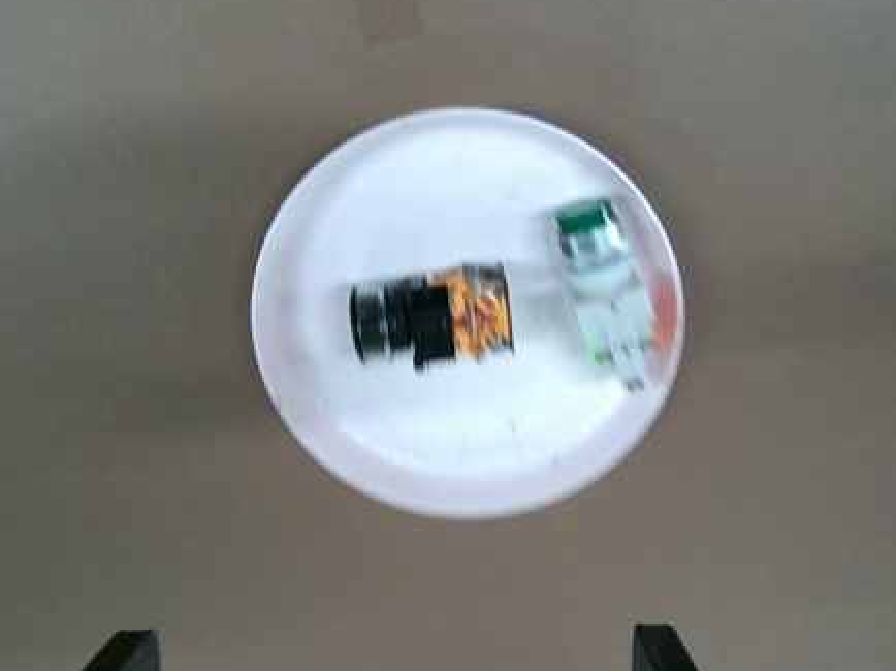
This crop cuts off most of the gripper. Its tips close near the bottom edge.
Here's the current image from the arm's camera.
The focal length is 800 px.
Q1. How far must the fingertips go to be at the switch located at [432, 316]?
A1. Distance is 0.181 meters.

